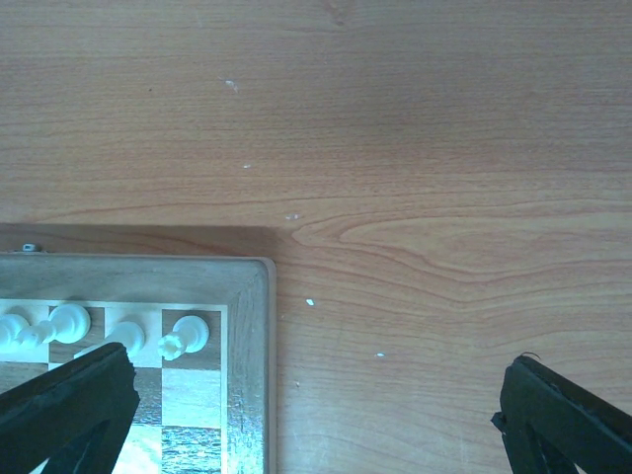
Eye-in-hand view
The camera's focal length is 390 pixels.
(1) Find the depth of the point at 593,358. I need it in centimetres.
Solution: 20.3 centimeters
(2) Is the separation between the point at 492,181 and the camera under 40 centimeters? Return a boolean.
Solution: True
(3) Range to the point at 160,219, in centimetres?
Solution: 21.9 centimeters
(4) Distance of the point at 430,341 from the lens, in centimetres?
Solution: 20.9 centimeters
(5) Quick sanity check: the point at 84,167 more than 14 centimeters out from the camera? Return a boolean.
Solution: True
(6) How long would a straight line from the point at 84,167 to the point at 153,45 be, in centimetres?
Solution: 8.0 centimeters
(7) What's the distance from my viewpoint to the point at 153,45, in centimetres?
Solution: 21.7 centimeters
